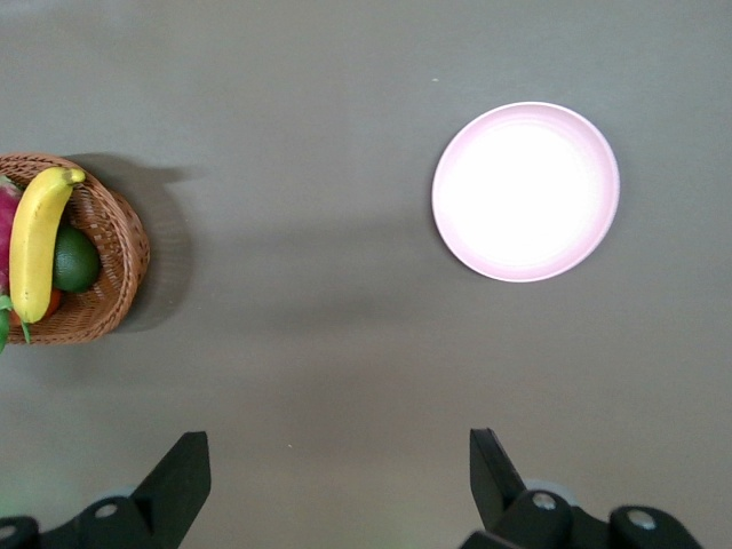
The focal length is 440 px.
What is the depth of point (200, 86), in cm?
53.8
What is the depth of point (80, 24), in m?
0.544
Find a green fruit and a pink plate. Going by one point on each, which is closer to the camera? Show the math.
Green fruit: at (74, 257), depth: about 55.3 cm
Pink plate: at (526, 190), depth: about 49.5 cm
Comparison: 49.5 < 55.3
Closer to the camera: pink plate
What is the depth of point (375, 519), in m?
0.646
